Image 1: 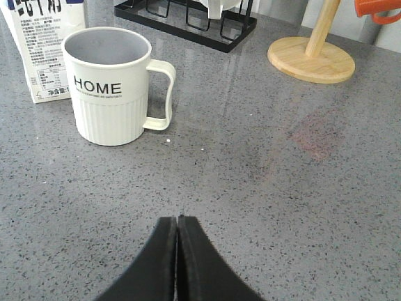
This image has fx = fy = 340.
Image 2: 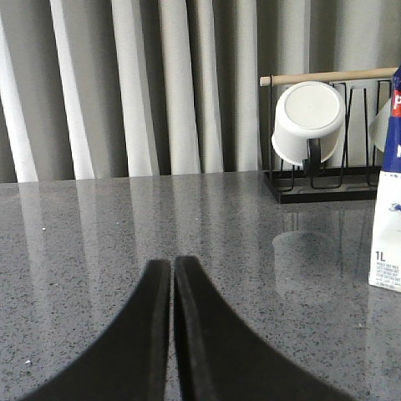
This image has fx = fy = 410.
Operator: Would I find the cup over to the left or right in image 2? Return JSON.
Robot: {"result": "right"}
